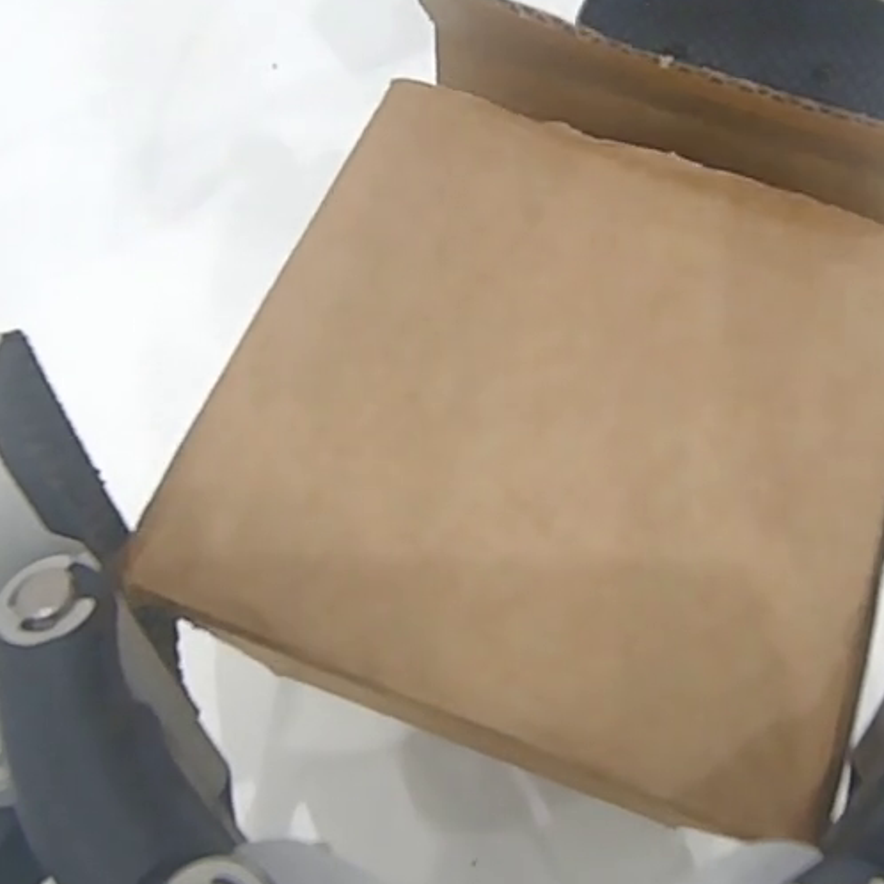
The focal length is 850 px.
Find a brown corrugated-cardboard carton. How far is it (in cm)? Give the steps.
Pixel: (552, 453)
Opposite edges: (459, 739), (681, 66)
Size in pixels = sqrt((681 - 459)**2 + (739 - 66)**2) = 709 px
Physical size ~ 8.7 cm
Depth = focal length * physical size / size in pixels = 850 * 8.7 / 709 = 10.4 cm
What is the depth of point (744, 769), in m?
0.086
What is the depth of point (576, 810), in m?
0.153
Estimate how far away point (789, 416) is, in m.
0.103
